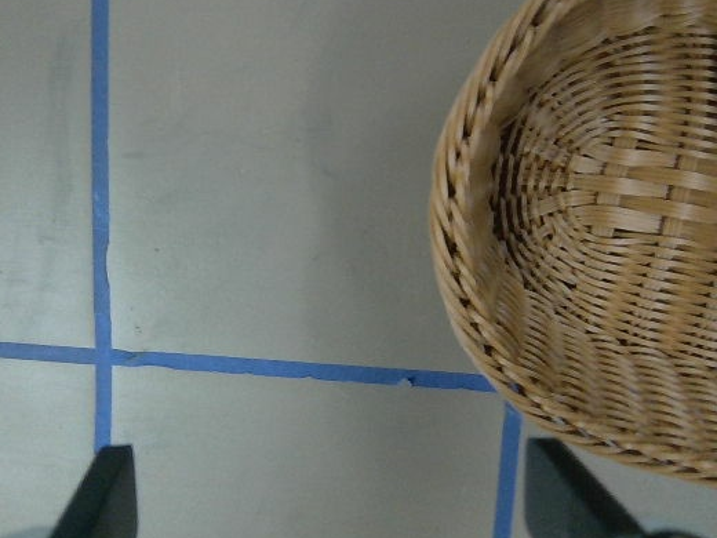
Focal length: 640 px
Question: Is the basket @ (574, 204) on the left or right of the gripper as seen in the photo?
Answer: Pretty sure it's right.

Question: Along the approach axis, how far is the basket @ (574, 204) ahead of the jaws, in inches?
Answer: Around 6.9 in to go.

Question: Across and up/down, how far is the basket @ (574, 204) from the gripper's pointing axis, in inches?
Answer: Move the gripper 5.5 in right and 1.9 in up.

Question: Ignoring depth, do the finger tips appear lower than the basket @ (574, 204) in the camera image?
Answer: Yes.

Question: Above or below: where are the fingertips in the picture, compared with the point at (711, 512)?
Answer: In the picture, the fingertips are above the point at (711, 512).

